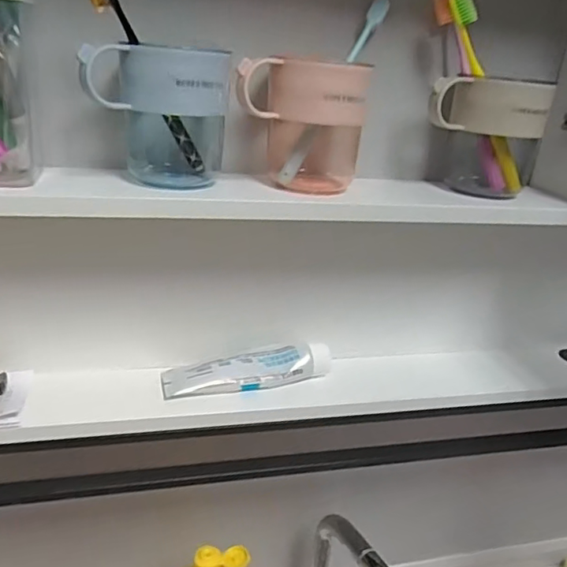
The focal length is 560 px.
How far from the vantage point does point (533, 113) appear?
47.9 cm

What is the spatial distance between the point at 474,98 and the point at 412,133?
68 millimetres

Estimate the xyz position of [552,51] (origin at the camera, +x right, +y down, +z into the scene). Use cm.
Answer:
(26.8, -23.1, 56.7)

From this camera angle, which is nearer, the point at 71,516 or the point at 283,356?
the point at 283,356

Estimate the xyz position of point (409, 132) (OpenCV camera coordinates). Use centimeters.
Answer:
(12.1, -14.5, 54.0)

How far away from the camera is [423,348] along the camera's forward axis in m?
0.72

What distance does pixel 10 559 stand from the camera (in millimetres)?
837

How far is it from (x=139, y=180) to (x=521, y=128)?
0.33m

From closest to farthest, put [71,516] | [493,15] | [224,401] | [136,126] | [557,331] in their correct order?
1. [136,126]
2. [224,401]
3. [493,15]
4. [557,331]
5. [71,516]

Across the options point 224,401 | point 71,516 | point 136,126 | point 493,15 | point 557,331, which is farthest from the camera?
point 71,516

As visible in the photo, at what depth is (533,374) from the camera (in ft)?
2.04

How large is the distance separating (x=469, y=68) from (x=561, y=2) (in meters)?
0.14

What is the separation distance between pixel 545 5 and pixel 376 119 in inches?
7.99

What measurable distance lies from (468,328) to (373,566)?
292 mm

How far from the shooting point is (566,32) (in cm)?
55.6

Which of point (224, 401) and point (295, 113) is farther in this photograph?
point (224, 401)

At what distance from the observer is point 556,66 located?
569mm

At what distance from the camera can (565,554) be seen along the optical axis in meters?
0.83

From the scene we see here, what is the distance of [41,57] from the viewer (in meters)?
0.43

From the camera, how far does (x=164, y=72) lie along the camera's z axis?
40.5cm

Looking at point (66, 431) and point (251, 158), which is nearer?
point (66, 431)

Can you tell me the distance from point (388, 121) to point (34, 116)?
0.31 m

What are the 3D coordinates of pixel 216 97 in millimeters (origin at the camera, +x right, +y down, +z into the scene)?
(-50, -139, 420)
